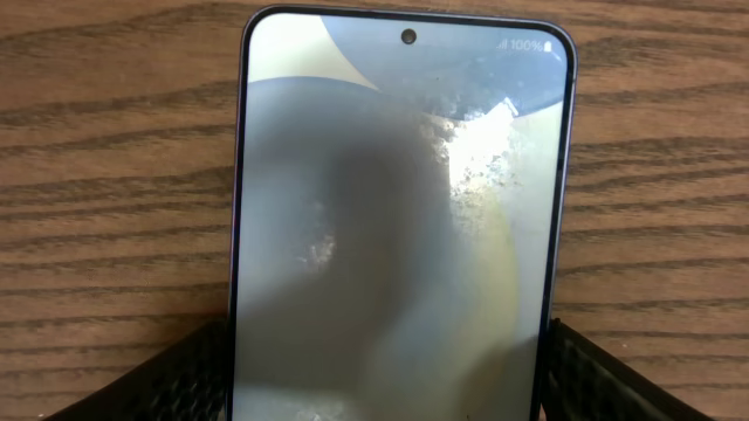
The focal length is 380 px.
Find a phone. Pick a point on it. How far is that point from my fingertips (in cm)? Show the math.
Where the fingertips would meet: pixel (371, 345), depth ≈ 9.5 cm
Phone: pixel (404, 118), depth ≈ 8.7 cm
Forward = object depth − fingertip depth = 8.7 − 9.5 = -0.8 cm
Right of the fingertips ≈ 0.8 cm
Down from the fingertips ≈ -5.5 cm
Straight-line distance = √(forward² + right² + down²) = √((-0.8)² + 0.8² + (-5.5)²) = 5.6 cm
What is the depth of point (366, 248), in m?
0.089
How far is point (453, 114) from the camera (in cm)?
8.7
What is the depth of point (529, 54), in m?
0.086
